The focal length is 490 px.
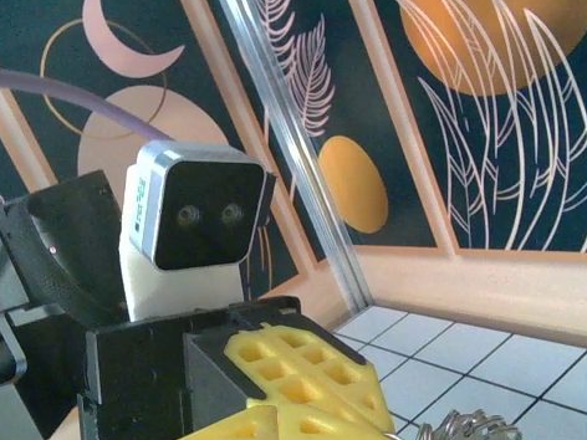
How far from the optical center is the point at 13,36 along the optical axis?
0.700 m

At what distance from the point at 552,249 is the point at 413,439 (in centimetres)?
27.5

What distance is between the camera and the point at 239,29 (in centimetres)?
86.0

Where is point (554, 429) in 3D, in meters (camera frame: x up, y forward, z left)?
(-0.206, 0.481, -0.256)

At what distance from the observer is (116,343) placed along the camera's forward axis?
0.511 ft

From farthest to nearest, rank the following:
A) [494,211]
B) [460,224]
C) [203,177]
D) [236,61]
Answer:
[236,61]
[460,224]
[494,211]
[203,177]

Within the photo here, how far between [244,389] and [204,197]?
0.218 feet

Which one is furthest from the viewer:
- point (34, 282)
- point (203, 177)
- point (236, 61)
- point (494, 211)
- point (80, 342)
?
point (236, 61)

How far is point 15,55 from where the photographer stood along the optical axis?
2.301 feet

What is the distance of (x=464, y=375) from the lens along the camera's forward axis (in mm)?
614

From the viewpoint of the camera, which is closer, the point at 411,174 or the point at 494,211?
the point at 494,211

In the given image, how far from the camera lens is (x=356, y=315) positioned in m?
0.908

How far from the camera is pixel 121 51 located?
2.547ft

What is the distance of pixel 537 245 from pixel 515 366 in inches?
5.82

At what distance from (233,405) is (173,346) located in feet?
0.139

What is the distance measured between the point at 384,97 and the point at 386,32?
87 mm

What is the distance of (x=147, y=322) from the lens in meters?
0.165

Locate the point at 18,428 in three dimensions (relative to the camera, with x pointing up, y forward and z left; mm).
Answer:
(-102, 226, 135)

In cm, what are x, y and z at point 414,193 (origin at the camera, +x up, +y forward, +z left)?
(3.8, 73.9, -17.8)

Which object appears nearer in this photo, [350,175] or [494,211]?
[494,211]

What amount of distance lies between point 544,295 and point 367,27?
0.415 meters

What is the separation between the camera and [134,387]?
16.1cm
